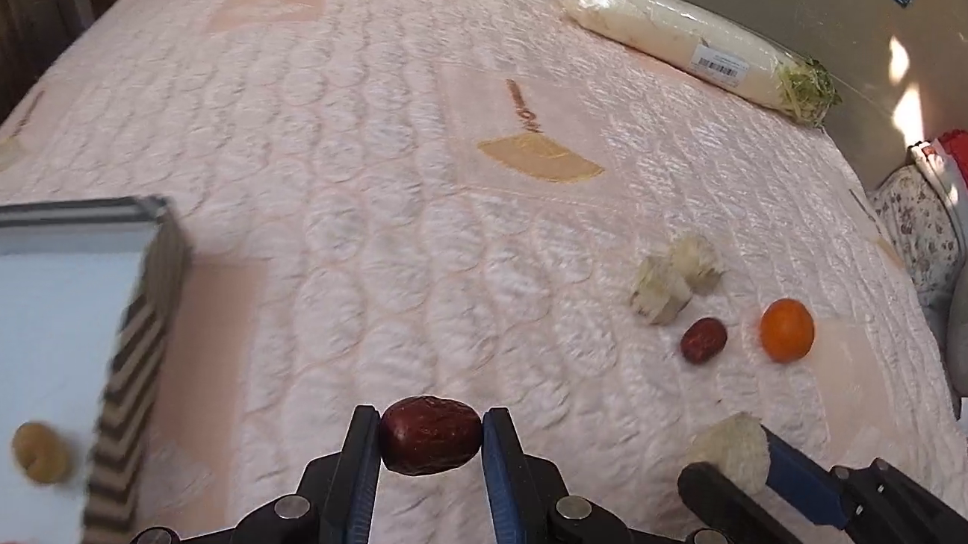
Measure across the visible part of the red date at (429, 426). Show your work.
Physical span: about 2.0 cm
Edges: (429, 396), (429, 474)
Apparent span = 474 - 396 = 78 px
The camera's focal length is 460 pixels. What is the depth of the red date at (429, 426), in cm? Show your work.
Depth = focal length * physical span / apparent span = 460 * 2.0 / 78 = 11.8 cm
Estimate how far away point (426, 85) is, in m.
0.275
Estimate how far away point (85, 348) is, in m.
0.159
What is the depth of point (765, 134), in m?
0.325
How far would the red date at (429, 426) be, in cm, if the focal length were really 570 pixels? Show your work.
Depth = focal length * physical span / apparent span = 570 * 2.0 / 78 = 14.6 cm
